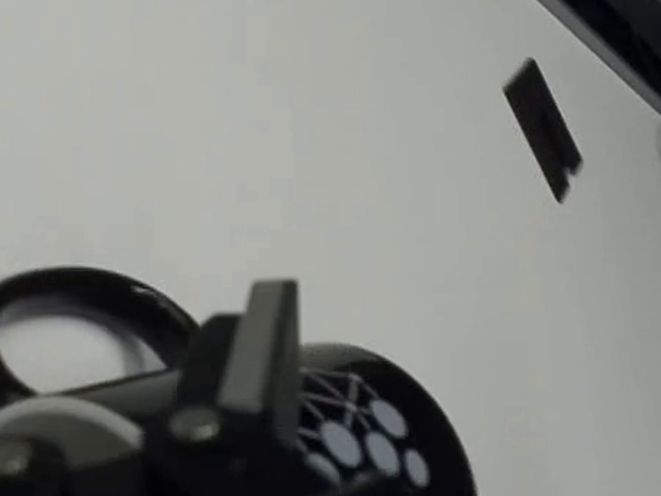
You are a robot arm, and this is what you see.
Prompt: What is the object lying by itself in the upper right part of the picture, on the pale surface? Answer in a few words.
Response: A flat, dark, notched rectangular piece

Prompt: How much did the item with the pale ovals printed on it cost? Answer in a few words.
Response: Can't tell from the photo

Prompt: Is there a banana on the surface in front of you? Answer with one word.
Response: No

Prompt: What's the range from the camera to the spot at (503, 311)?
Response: 48.3 centimeters

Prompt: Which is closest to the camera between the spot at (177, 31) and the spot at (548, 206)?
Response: The spot at (177, 31)

